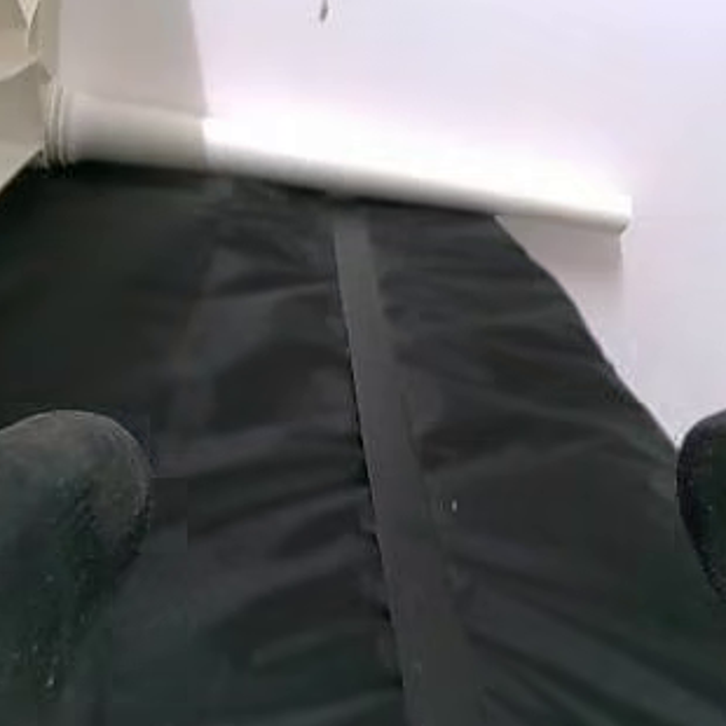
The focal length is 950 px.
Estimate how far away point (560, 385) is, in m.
0.389
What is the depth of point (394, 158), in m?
0.550
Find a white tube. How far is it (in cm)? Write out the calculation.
Pixel: (85, 125)
Edges: (48, 124), (631, 216)
Size in the image = sqrt((631 - 48)^2 + (216 - 124)^2) = 590 px
Actual size ≈ 33.5 cm
Distance = focal length * actual size / size in the image = 950 * 33.5 / 590 = 53.9 cm
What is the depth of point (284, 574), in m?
0.255
